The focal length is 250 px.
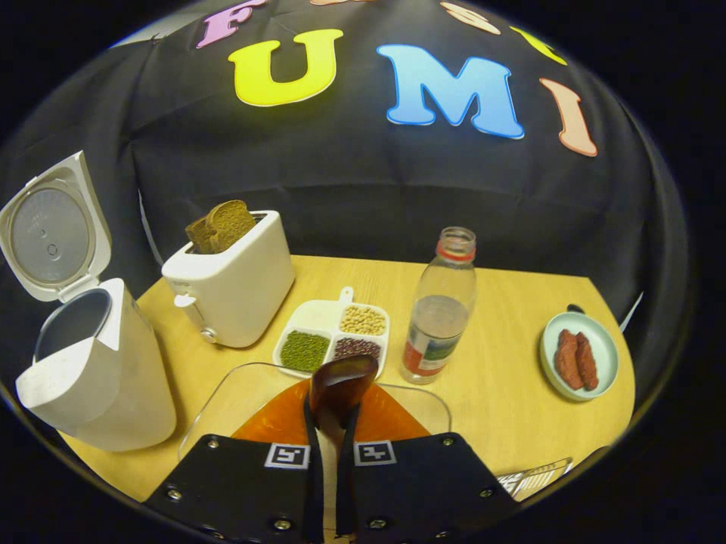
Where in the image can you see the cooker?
[93, 378]

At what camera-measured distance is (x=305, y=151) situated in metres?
0.556

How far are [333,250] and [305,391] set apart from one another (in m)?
0.609

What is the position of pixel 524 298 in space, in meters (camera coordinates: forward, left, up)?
(0.437, -0.347, -0.061)

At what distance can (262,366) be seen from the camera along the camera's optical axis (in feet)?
1.061

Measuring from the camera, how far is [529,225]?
0.560 meters

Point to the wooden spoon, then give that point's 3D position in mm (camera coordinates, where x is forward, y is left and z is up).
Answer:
(339, 381), at (85, 8, -48)

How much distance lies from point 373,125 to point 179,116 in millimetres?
570

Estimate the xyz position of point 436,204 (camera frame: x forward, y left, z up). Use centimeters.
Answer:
(59.2, -19.4, 19.6)

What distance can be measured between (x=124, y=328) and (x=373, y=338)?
14.10 inches

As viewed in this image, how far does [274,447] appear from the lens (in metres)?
0.059

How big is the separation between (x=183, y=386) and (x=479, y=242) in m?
0.758

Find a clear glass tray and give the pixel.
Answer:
(214, 400)

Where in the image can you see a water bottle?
[440, 310]

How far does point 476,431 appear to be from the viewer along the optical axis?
0.224 meters

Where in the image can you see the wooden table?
(509, 408)

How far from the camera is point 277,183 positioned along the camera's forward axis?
60.6 cm

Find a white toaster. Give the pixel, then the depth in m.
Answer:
(232, 283), 0.293 m

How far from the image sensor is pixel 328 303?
1.444ft

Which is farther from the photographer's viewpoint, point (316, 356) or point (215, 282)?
point (316, 356)

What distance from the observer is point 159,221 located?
0.596m

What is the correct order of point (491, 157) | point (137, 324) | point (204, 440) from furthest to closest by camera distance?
point (491, 157) > point (137, 324) > point (204, 440)

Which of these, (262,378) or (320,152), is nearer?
(262,378)
